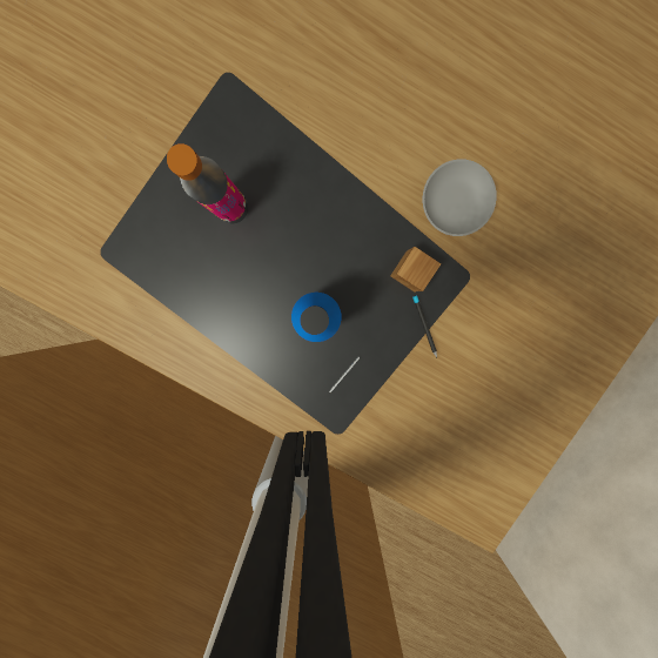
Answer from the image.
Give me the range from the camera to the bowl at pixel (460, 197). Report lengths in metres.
about 0.448 m

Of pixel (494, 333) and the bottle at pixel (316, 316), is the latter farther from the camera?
no

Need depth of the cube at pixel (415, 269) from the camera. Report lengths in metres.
about 0.417 m

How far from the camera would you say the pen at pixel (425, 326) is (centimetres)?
about 46.4 cm

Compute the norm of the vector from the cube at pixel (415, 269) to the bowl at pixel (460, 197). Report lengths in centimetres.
about 14.1 cm

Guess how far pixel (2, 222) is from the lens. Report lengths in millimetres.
about 453 mm

